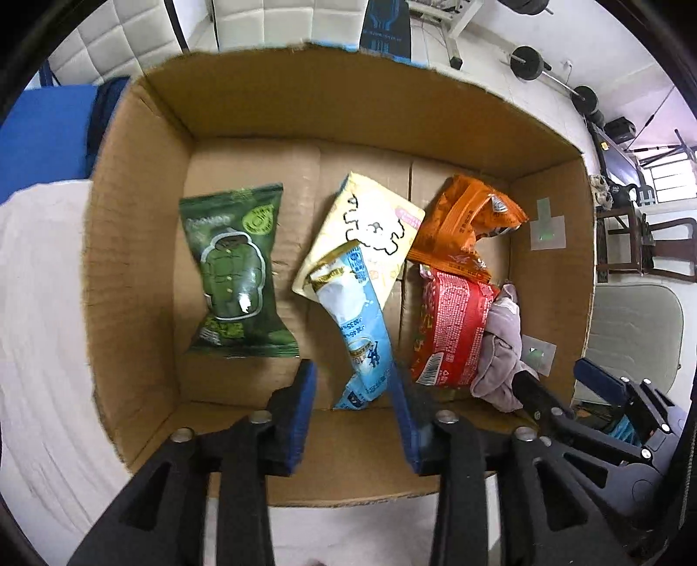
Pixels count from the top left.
- Which has the larger depth value, the spot at (552, 276) or the spot at (348, 505)?
- The spot at (552, 276)
- Distance of the spot at (276, 284) from the lens? Roughly is fine.
- Approx. 21 centimetres
- Taking depth into account, what's the distance between the spot at (383, 170) and the spot at (552, 276)? Roughly is fine.
- Approx. 18 centimetres
- I need to know which of the spot at (340, 411) and the spot at (257, 244) is farther from the camera.
- The spot at (340, 411)
